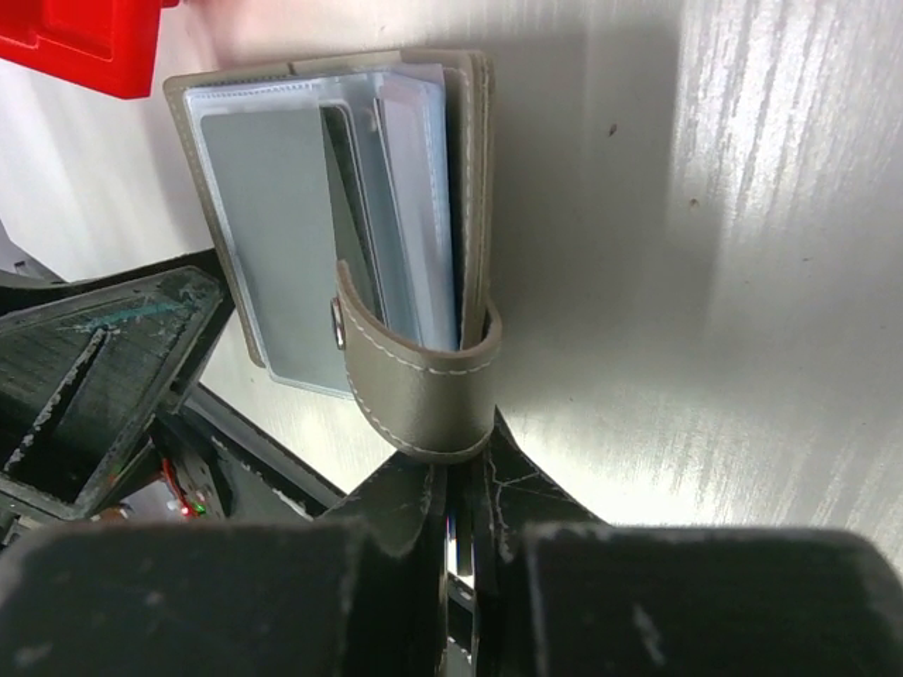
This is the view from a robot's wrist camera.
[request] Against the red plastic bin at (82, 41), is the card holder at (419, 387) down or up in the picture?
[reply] Down.
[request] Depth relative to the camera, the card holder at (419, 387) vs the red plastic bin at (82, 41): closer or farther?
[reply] Closer.
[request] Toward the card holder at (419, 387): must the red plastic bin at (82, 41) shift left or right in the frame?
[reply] Right.
